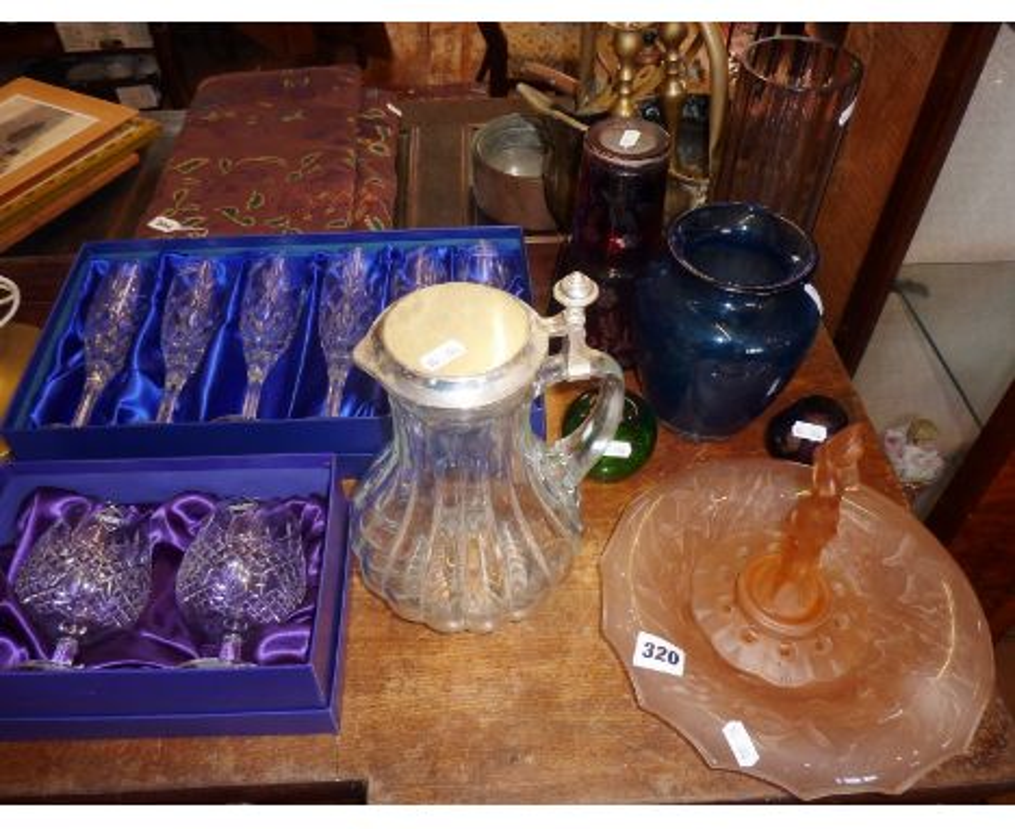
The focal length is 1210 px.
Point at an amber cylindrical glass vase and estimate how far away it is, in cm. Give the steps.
Location: (788, 124)
Edge pixels: (764, 205), (812, 40)
Span in pixels = √((812 - 764)² + (205 - 40)²) = 172 px
Actual span ≈ 15.6 cm
Depth = focal length × actual span / span in pixels = 1210 × 15.6 / 172 = 109.7 cm
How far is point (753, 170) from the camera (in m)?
1.114
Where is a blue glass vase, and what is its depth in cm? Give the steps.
Location: (725, 317)
Edge pixels: (686, 435), (760, 207)
Span in pixels = √((760 - 686)² + (435 - 207)²) = 240 px
Actual span ≈ 19.2 cm
Depth = focal length × actual span / span in pixels = 1210 × 19.2 / 240 = 96.8 cm
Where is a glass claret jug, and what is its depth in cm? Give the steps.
Location: (478, 454)
Edge pixels: (447, 628), (504, 294)
Span in pixels = √((504 - 447)² + (628 - 294)²) = 339 px
Actual span ≈ 23.9 cm
Depth = focal length × actual span / span in pixels = 1210 × 23.9 / 339 = 85.3 cm
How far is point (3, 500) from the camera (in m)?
0.941
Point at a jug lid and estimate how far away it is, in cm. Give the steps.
Location: (454, 346)
Edge pixels: (354, 352), (547, 339)
Span in pixels = √((547 - 354)² + (352 - 339)²) = 193 px
Actual span ≈ 12.3 cm
Depth = focal length × actual span / span in pixels = 1210 × 12.3 / 193 = 77.1 cm
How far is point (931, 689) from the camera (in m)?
0.855
